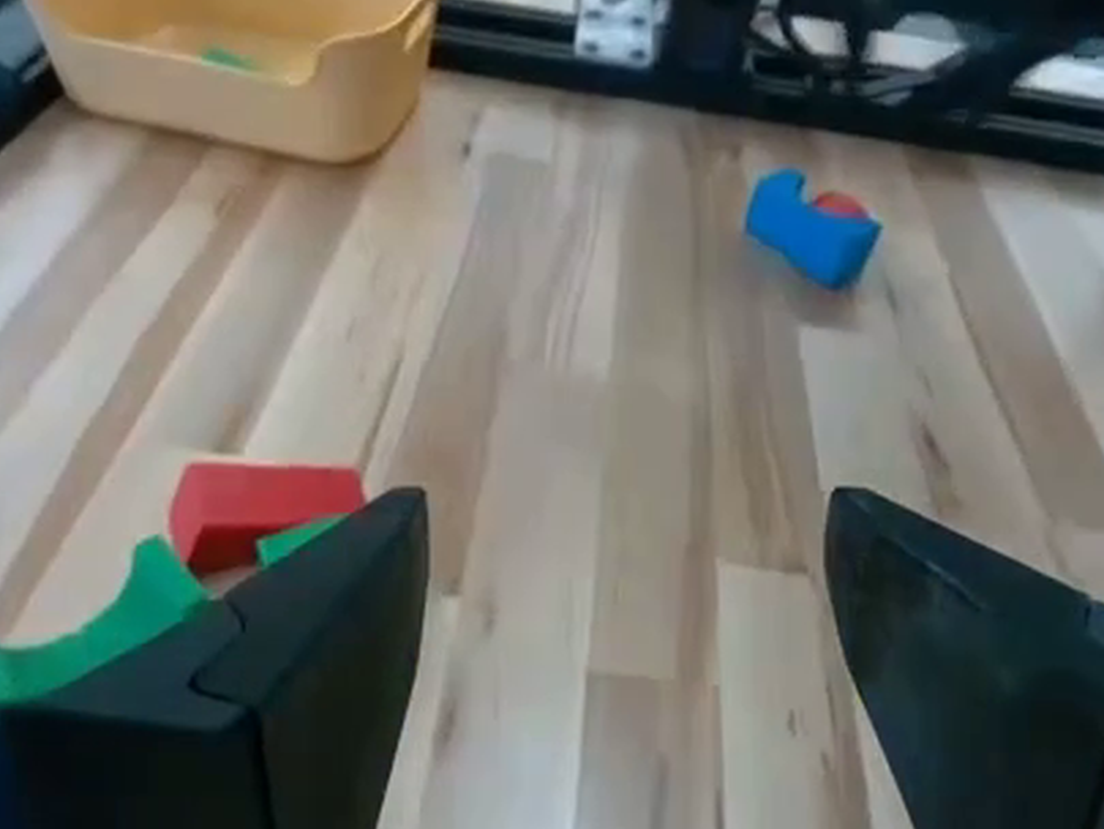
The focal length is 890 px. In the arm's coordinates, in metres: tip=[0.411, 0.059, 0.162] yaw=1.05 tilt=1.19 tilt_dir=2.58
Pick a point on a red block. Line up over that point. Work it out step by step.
Red block: pixel (268, 508)
Going straight down, the gripper lands: below the picture
Error right in the picture ~ -0.093 m
Error up in the picture ~ 0.120 m
Picture right, in the arm's axes = (cos(yaw), sin(yaw)) = (cos(1.05), sin(1.05)) = (0.498, 0.867)
Picture up, in the arm's axes = (-sin(yaw), cos(yaw)) = (-0.867, 0.498)
Move = error right * picture right + error up * picture up = -0.093 * (0.498, 0.867) + 0.120 * (-0.867, 0.498) = (-0.150, -0.021) m
Target = tip + move = (0.411, 0.059) + (-0.150, -0.021) = (0.261, 0.038) m
Distance to move = sqrt((-0.150)**2 + (-0.021)**2) = 0.151 m
Already lined up (within 0.02 m)? 0.151 >= 0.02, so no
